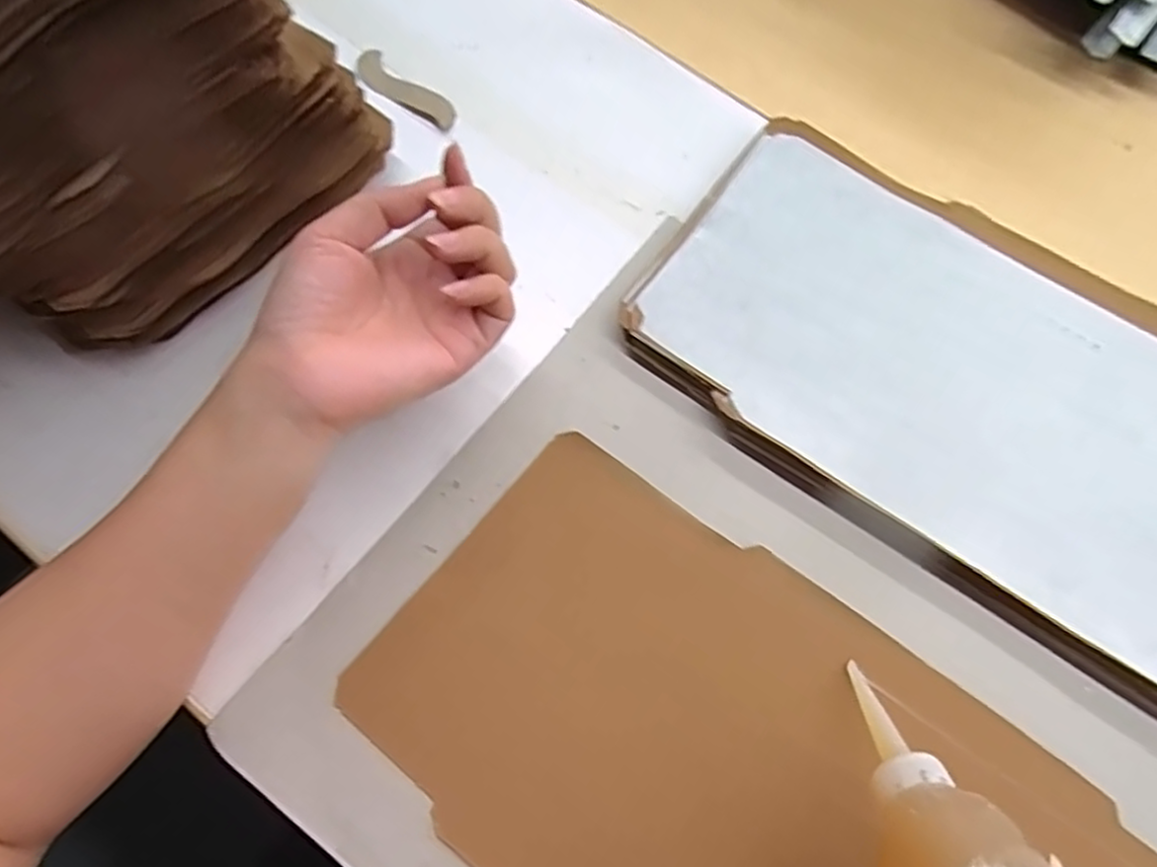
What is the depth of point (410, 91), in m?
0.44
